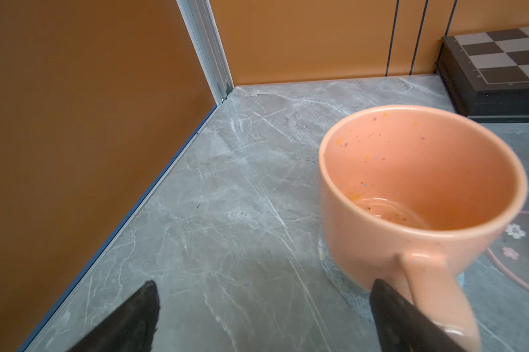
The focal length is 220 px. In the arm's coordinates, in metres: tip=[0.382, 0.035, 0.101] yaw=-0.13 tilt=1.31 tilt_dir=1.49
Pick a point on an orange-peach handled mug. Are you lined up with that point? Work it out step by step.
Orange-peach handled mug: at (423, 179)
Where the gripper would land, going straight down: (287, 345)
Offset right in the picture ≈ 0.114 m
Offset up in the picture ≈ 0.075 m
Picture right, in the arm's axes = (cos(yaw), sin(yaw)) = (cos(-0.13), sin(-0.13)) = (0.992, -0.130)
Picture up, in the arm's axes = (-sin(yaw), cos(yaw)) = (0.130, 0.992)
Move = offset right × picture right + offset up × picture up = 0.114 × (0.992, -0.130) + 0.075 × (0.130, 0.992) = (0.123, 0.060) m
Target = tip + move = (0.382, 0.035) + (0.123, 0.060) = (0.505, 0.095) m
Length of the move = √(0.123² + 0.060²) = 0.137 m
Lined up (within 0.02 m)? 0.137 ≥ 0.02, so no
